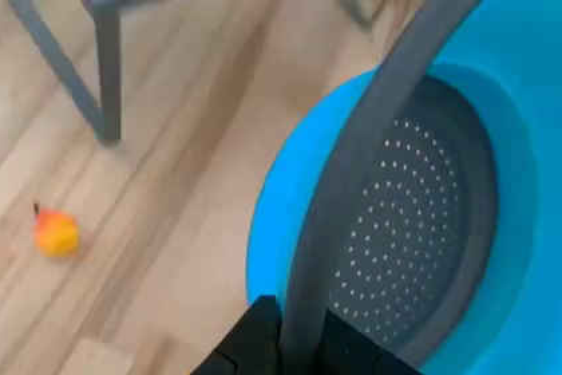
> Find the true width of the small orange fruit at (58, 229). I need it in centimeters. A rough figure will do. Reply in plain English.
Maybe 3 cm.
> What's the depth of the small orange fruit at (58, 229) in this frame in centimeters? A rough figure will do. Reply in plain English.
Approximately 30 cm.
